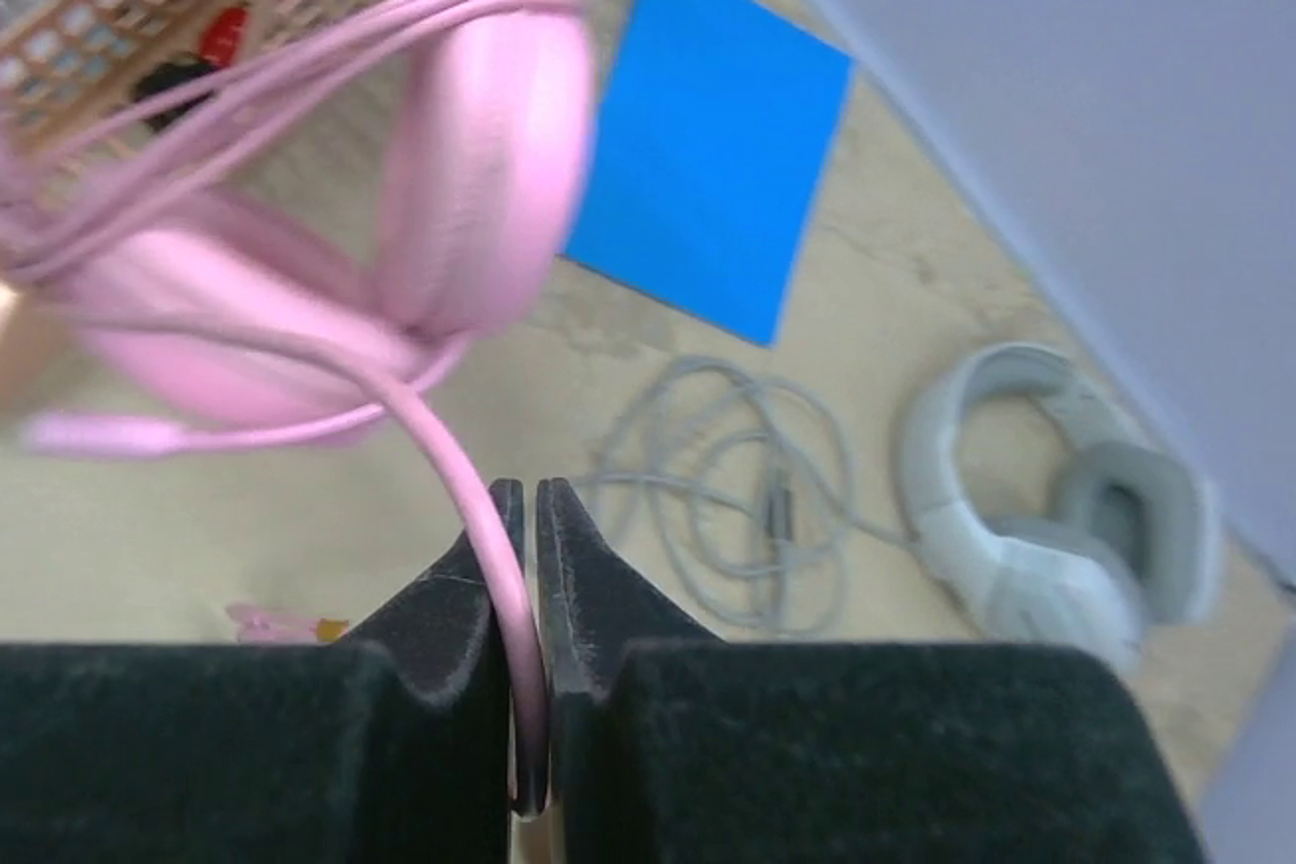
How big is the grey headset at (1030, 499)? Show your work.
Real size ≈ 20.0 cm
Edges: (916, 399), (1169, 622)
Apparent size = sqrt((1169 - 916)^2 + (622 - 399)^2) = 337 px
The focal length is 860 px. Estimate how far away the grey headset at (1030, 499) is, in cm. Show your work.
Distance from the camera = focal length * real size / apparent size = 860 * 20.0 / 337 = 51.0 cm
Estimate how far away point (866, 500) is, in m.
0.555
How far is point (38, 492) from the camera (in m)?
0.413
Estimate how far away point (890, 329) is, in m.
0.587
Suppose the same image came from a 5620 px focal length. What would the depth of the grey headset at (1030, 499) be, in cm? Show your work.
Distance from the camera = focal length * real size / apparent size = 5620 * 20.0 / 337 = 333.5 cm
